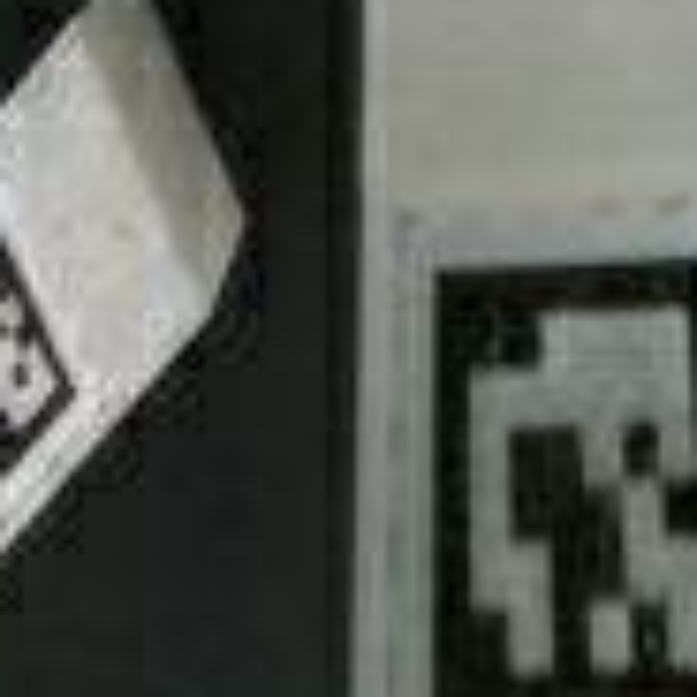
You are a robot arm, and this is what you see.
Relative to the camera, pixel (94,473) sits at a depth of 0.223 m.
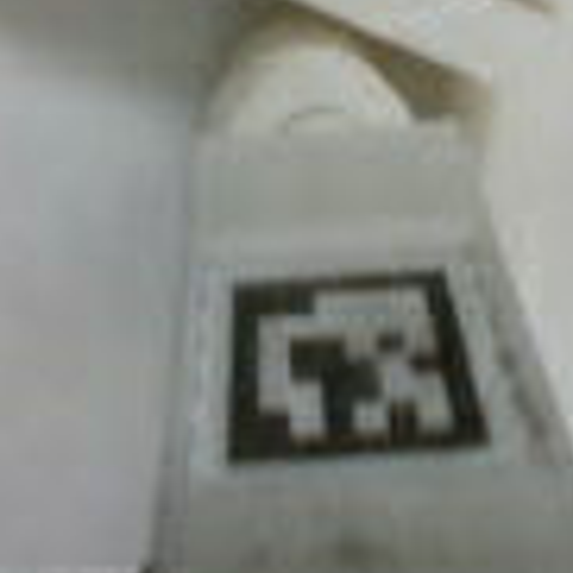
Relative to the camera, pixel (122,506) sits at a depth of 0.158 m.
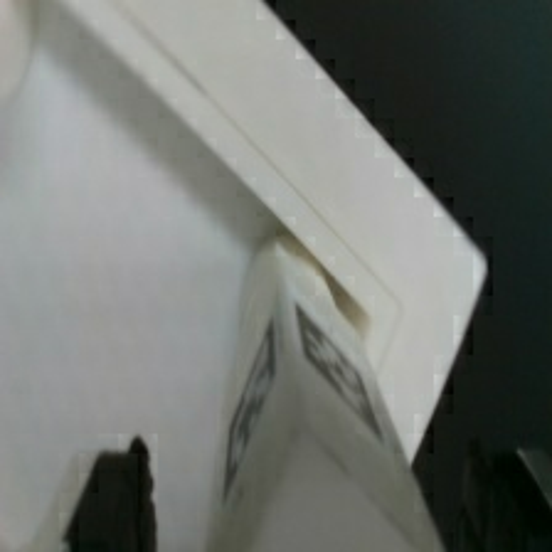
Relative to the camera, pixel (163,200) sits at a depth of 0.138 m.
